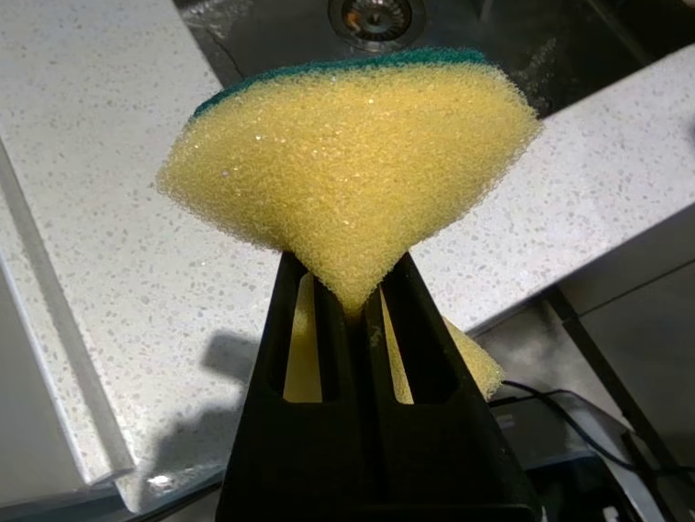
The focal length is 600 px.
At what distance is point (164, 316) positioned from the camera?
348 mm

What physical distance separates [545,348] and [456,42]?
0.73 meters

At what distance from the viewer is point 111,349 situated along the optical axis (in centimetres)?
34.0

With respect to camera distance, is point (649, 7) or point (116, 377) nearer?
point (116, 377)

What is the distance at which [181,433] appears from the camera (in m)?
0.33

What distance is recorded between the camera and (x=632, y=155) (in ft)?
1.32

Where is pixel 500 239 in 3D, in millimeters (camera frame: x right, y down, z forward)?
(94, -14, 379)

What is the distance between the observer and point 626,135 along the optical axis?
408 mm

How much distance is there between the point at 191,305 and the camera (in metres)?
0.35

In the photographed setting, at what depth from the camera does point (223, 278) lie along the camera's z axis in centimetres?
35.7

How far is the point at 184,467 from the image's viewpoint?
32.5cm

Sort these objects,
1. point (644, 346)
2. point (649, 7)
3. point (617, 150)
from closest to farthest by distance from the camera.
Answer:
point (617, 150) → point (649, 7) → point (644, 346)

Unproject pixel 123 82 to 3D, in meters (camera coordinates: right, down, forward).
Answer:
(-0.152, -0.122, 0.392)

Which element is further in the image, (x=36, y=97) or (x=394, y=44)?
(x=394, y=44)

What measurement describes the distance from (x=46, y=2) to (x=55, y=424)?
12.00 inches

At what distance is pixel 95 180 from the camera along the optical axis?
370 mm

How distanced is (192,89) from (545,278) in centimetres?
25.8

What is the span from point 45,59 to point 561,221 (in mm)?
361

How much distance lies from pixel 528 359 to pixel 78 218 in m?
1.02

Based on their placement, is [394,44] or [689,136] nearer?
[689,136]

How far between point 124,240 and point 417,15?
482mm

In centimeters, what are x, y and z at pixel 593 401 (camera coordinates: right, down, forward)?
(46.3, 26.4, 118.3)

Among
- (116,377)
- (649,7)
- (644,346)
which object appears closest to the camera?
(116,377)
